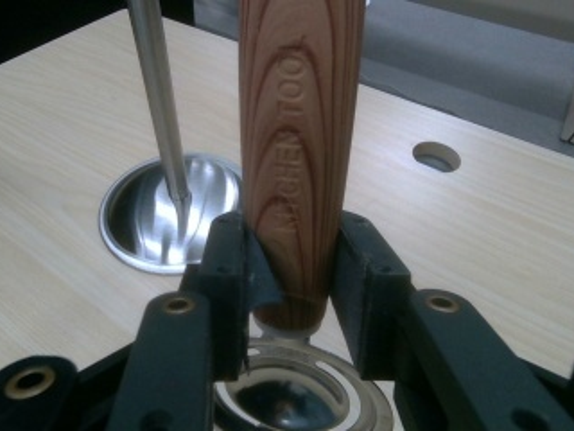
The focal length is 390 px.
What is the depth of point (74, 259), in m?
0.325
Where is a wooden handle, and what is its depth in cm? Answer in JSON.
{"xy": [298, 33], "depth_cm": 7.2}
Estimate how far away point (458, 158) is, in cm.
40.2
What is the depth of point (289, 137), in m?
0.080
